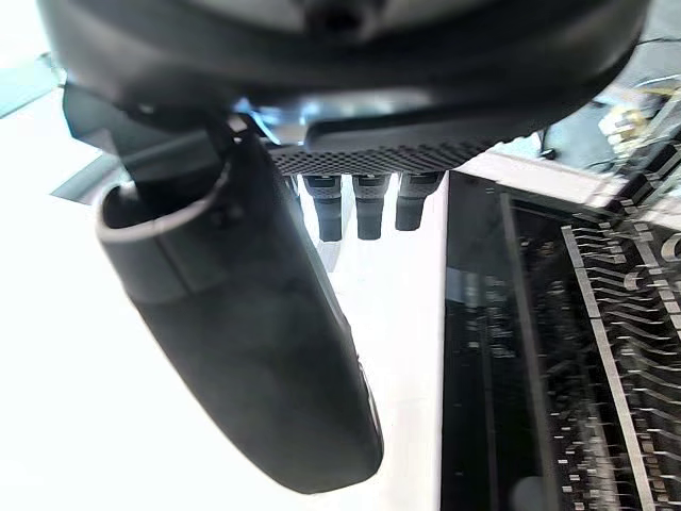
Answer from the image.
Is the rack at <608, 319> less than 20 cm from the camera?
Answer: no
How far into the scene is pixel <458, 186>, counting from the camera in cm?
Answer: 51.6 cm
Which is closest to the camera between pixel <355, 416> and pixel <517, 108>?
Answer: pixel <517, 108>
